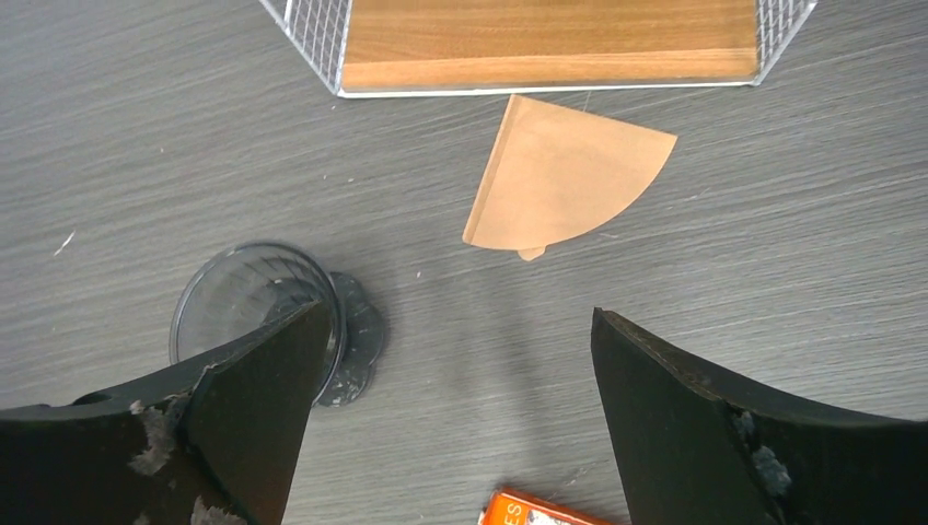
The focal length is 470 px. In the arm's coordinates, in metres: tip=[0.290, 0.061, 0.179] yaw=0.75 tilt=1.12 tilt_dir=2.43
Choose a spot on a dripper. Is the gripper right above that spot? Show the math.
Dripper: at (257, 301)
Spot straight below the gripper: (516, 347)
Offset right in the picture ≈ -0.156 m
Offset up in the picture ≈ 0.026 m
Picture right, in the arm's axes = (cos(yaw), sin(yaw)) = (cos(0.75), sin(0.75)) = (0.732, 0.682)
Picture up, in the arm's axes = (-sin(yaw), cos(yaw)) = (-0.682, 0.732)
Move = offset right · picture right + offset up · picture up = -0.156 · (0.732, 0.682) + 0.026 · (-0.682, 0.732) = (-0.132, -0.087) m
New position = tip + move = (0.290, 0.061) + (-0.132, -0.087) = (0.158, -0.026) m
Distance to move = √((-0.132)² + (-0.087)²) = 0.158 m
Lined up (within 0.02 m)? 0.158 ≥ 0.02, so no
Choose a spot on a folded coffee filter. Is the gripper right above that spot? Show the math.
Folded coffee filter: at (564, 175)
Spot straight below the gripper: (516, 347)
Offset right in the picture ≈ 0.036 m
Offset up in the picture ≈ 0.116 m
Picture right, in the arm's axes = (cos(yaw), sin(yaw)) = (cos(0.75), sin(0.75)) = (0.732, 0.682)
Picture up, in the arm's axes = (-sin(yaw), cos(yaw)) = (-0.682, 0.732)
Move = offset right · picture right + offset up · picture up = 0.036 · (0.732, 0.682) + 0.116 · (-0.682, 0.732) = (-0.053, 0.109) m
New position = tip + move = (0.290, 0.061) + (-0.053, 0.109) = (0.237, 0.170) m
Distance to move = √((-0.053)² + 0.109²) = 0.121 m
Lined up (within 0.02 m)? 0.121 ≥ 0.02, so no
